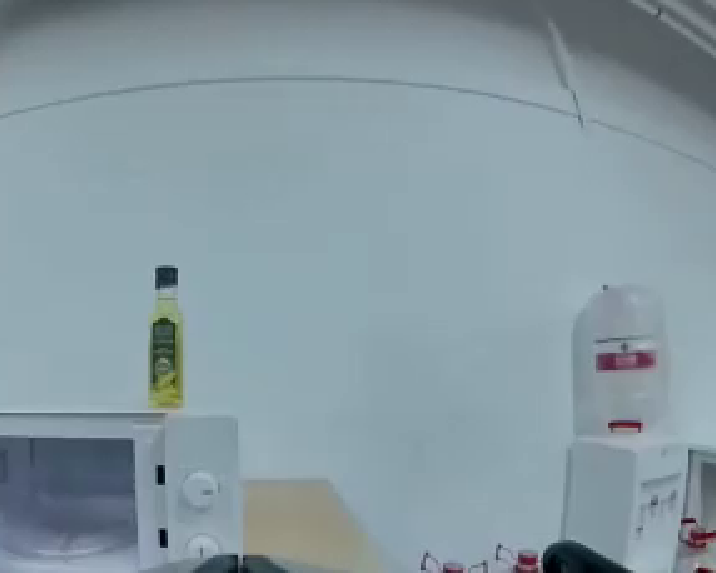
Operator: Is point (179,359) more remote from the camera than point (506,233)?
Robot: No
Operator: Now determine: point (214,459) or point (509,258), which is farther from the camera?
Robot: Point (509,258)
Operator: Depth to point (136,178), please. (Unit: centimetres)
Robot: 109.6 centimeters
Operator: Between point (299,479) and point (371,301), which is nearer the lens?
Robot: Point (299,479)
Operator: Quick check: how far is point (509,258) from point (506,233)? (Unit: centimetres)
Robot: 9.1 centimeters
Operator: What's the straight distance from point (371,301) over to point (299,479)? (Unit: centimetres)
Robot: 57.1 centimeters
